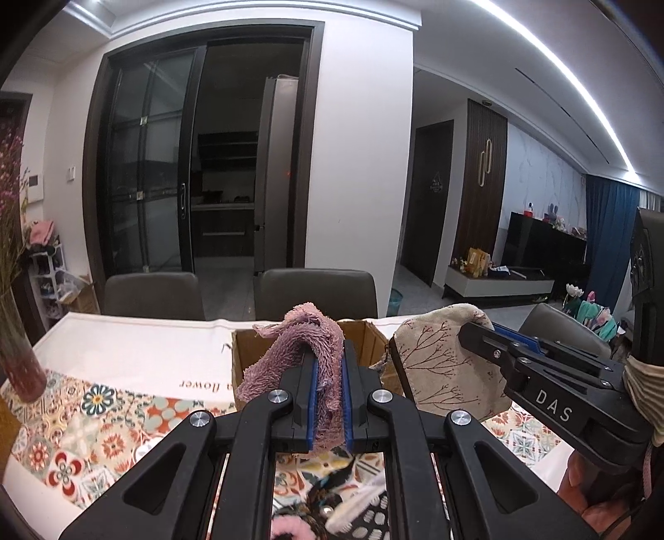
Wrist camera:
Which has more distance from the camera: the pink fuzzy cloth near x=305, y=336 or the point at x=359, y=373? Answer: That would be the pink fuzzy cloth near x=305, y=336.
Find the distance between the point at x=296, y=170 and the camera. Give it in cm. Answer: Close to 133.7 cm.
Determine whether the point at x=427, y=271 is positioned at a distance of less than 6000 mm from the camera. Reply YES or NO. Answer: YES
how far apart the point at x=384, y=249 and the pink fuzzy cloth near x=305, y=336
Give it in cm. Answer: roughly 153.0 cm
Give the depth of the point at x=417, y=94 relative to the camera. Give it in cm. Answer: Roughly 225.8 cm.
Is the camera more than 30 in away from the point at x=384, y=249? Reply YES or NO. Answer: YES
